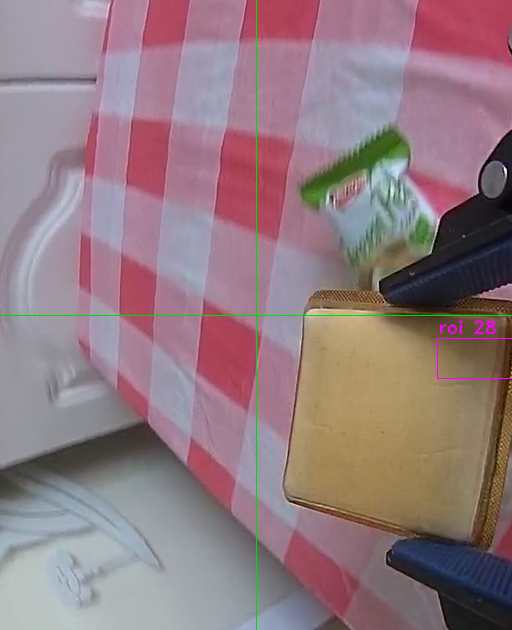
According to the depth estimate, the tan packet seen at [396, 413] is twelve centimetres from the camera.
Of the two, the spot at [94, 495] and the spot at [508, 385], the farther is the spot at [94, 495].
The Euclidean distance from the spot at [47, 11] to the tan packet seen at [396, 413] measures forty-two centimetres.
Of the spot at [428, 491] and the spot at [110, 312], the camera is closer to the spot at [428, 491].
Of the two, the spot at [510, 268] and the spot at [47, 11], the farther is the spot at [47, 11].
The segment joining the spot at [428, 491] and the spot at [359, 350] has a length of four centimetres.
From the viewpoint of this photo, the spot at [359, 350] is thirteen centimetres away.
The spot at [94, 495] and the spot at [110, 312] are thirty centimetres apart.
